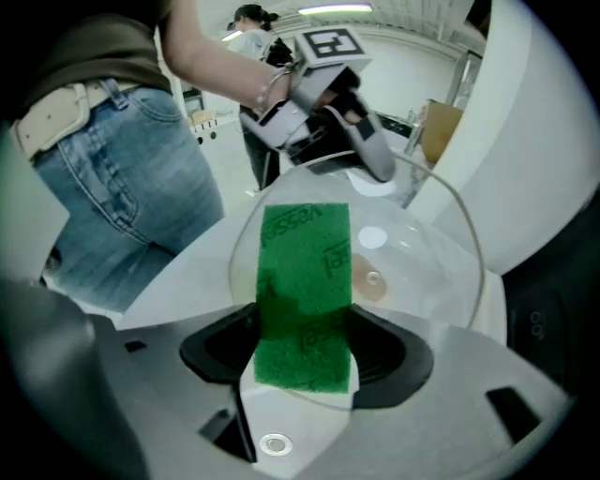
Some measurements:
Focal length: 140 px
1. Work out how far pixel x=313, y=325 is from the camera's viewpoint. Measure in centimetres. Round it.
8 cm.
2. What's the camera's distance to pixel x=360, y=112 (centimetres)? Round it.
10 cm.
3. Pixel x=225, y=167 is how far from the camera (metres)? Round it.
1.62 m.
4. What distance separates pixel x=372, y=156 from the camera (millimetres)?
124 mm.
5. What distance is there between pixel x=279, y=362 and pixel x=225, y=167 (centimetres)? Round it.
208 cm.
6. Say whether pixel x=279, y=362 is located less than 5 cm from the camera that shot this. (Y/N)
N.
